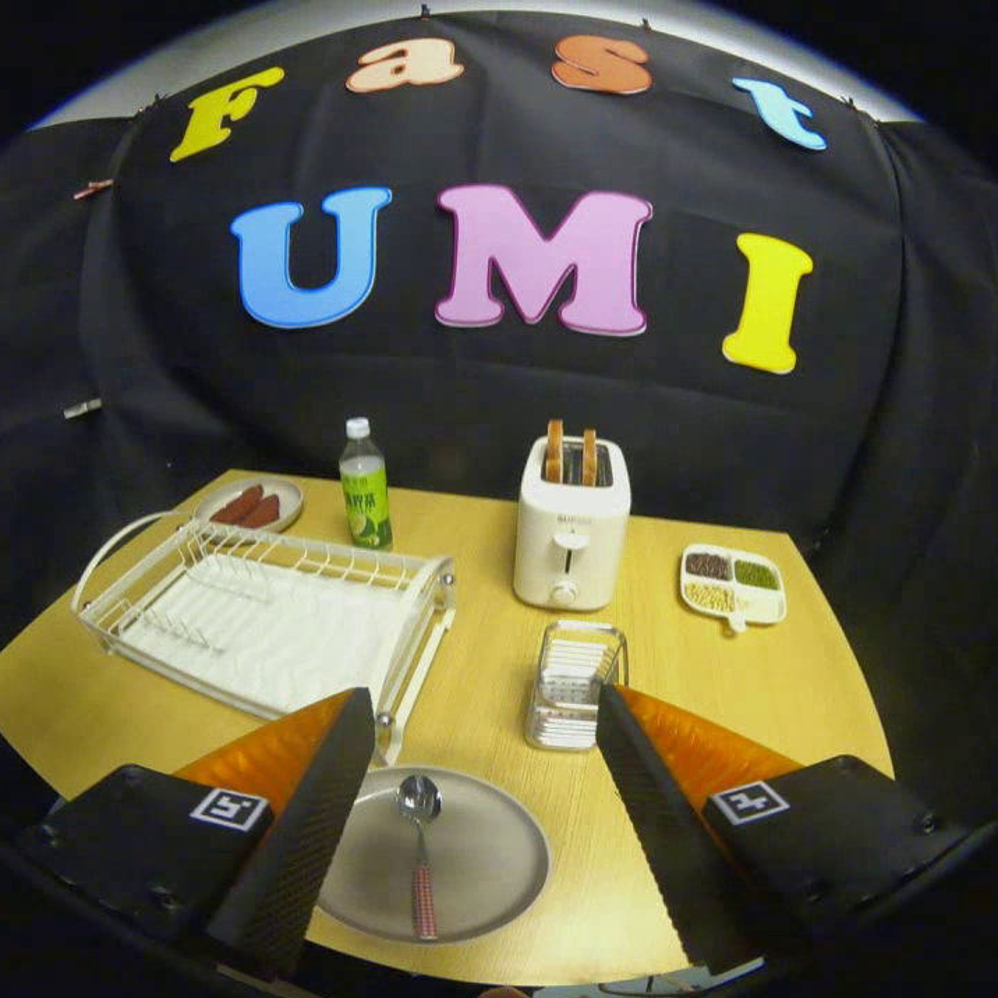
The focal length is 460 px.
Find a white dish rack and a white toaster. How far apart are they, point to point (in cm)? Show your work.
White dish rack: pixel (268, 612), depth ~ 49.5 cm
White toaster: pixel (572, 526), depth ~ 45.9 cm
Gap in the image plane ~ 37.0 cm
Depth gap = 49.5 - 45.9 = 3.6 cm
Total distance = sqrt(gap in the image plane**2 + depth gap**2) = sqrt(37.0**2 + 3.6**2) = 37.2 cm
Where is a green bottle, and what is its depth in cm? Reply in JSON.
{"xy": [365, 488], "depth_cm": 55.5}
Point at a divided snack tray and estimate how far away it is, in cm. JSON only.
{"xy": [732, 581], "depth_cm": 53.2}
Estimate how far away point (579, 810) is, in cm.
28.6
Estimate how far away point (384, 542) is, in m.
0.612
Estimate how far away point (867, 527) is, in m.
0.705
